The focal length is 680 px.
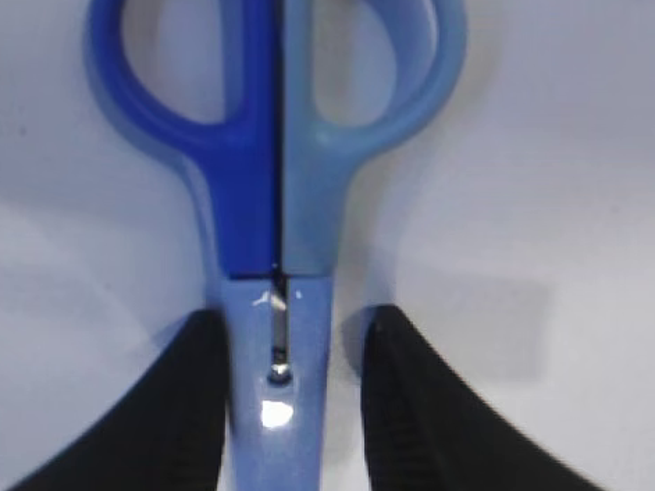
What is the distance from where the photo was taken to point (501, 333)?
128mm

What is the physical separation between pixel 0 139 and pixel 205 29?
3.6 cm

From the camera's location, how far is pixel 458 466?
0.075 metres

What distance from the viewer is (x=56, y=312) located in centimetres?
11.7

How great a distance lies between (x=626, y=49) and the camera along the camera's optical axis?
108 millimetres

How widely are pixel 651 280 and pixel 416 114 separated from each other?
0.185ft

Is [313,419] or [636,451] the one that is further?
[636,451]

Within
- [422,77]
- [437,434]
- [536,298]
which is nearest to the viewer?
[437,434]

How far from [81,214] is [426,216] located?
0.188ft

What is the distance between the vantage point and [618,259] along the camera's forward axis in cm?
12.4

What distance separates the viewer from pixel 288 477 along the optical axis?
126 mm

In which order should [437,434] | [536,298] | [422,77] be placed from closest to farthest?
1. [437,434]
2. [422,77]
3. [536,298]

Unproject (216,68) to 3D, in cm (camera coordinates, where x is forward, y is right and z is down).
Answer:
(10.2, -1.7, -2.7)

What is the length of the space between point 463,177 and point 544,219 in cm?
1.7

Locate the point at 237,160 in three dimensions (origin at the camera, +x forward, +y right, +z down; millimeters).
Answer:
(101, -14, -13)

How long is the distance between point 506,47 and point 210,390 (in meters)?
0.069

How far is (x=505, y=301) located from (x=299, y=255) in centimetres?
4.1

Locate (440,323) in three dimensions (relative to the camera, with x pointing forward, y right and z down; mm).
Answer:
(126, 20, 14)

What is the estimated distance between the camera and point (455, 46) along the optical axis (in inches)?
3.92

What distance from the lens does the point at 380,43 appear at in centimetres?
10.3

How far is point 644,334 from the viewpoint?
131mm

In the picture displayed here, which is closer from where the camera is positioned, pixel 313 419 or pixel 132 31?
pixel 132 31

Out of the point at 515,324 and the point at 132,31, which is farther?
the point at 515,324
